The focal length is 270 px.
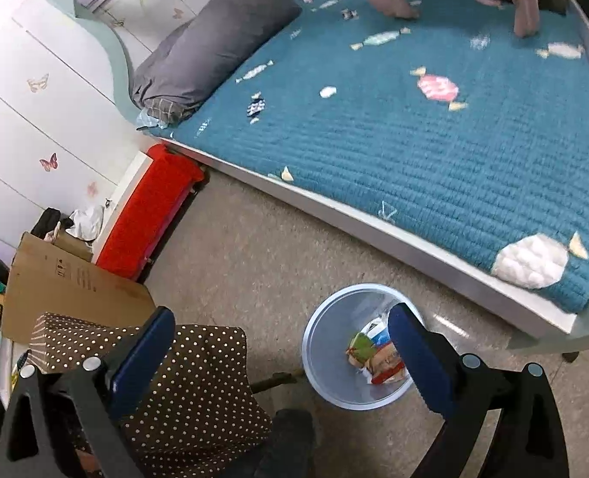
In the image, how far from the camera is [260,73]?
0.805 m

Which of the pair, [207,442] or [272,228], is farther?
[272,228]

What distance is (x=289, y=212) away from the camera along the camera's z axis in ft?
3.465

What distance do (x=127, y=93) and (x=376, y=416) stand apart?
6.354 ft

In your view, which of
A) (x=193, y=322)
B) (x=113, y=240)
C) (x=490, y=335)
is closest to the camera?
(x=490, y=335)

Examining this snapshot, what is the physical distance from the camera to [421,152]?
13.89 inches

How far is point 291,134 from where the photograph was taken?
545 mm

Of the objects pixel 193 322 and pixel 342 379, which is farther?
pixel 193 322

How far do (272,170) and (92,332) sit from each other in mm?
446

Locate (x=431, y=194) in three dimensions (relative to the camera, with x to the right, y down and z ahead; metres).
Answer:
(0.185, -0.059, 0.320)

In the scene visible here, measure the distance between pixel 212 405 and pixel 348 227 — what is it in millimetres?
390

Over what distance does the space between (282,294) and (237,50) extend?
1.028 meters

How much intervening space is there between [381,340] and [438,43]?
0.760 metres

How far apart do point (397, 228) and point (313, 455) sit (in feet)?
2.379

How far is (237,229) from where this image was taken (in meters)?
1.185

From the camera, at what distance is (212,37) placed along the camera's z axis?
33.19 inches

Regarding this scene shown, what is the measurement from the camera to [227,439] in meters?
0.252

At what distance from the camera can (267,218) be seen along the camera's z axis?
1113 mm

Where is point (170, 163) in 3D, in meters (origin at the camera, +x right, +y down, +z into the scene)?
(-0.667, -0.406, 1.286)

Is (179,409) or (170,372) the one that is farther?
(170,372)

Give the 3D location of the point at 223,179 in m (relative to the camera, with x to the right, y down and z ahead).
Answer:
(-0.397, -0.336, 1.422)

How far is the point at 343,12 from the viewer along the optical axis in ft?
2.432

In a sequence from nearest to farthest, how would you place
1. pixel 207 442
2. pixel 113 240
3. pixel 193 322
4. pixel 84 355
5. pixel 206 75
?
pixel 84 355 → pixel 207 442 → pixel 206 75 → pixel 193 322 → pixel 113 240
